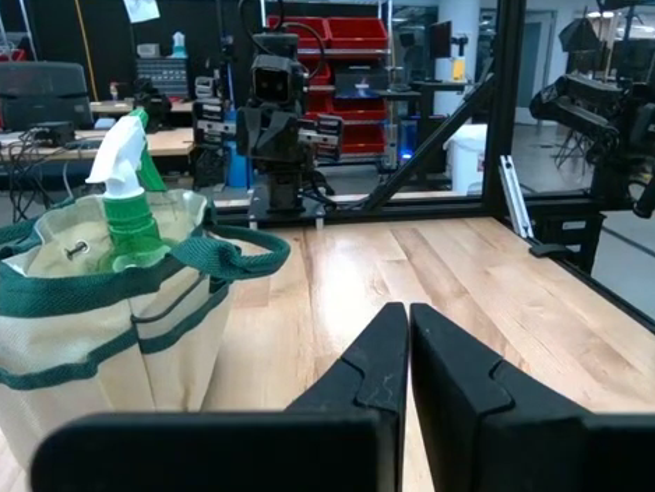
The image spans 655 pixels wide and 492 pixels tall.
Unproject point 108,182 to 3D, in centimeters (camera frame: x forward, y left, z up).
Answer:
(32.7, 15.1, 4.4)

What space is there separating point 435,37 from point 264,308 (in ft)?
12.680

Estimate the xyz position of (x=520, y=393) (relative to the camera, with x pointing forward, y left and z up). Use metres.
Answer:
(0.061, -0.027, -0.021)

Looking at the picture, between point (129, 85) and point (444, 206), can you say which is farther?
point (129, 85)

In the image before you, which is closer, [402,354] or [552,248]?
[402,354]

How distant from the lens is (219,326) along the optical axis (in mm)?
333

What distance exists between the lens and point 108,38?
439.9 centimetres

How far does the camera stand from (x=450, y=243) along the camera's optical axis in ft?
2.174

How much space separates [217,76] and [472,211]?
4264 millimetres

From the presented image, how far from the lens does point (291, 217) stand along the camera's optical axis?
2.439ft

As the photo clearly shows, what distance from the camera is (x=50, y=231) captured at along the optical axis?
0.339 m

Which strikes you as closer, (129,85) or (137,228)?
(137,228)

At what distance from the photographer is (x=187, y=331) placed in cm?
28.3

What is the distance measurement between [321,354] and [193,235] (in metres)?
0.178

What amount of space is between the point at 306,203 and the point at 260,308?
31.0 centimetres

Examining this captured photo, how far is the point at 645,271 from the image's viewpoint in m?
2.421

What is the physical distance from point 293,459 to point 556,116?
1.048m

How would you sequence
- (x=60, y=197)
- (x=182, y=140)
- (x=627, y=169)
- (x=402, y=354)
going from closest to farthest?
(x=402, y=354), (x=627, y=169), (x=182, y=140), (x=60, y=197)

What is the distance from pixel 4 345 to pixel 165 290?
0.076m

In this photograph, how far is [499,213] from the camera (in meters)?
0.763

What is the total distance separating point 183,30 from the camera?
4427 mm

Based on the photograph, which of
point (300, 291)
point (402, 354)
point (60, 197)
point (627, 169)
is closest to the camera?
point (402, 354)

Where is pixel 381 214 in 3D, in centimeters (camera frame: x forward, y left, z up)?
(76.3, -9.4, 5.3)
